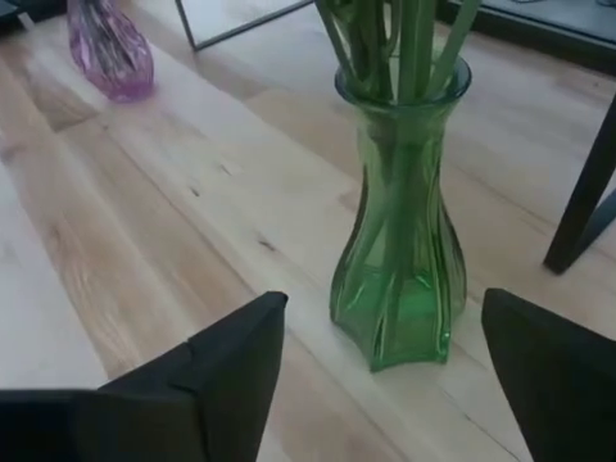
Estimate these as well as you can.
How much up-down offset separates the small purple vase from the TCP's approach line in the tool frame, in inches?
up 3.2 inches
Determine the left-right offset of the small purple vase from the fingertips. Give it in inches.
left 8.0 inches
By how much should the gripper move forward to bring its tips level with the small purple vase, in inches?
10.7 inches
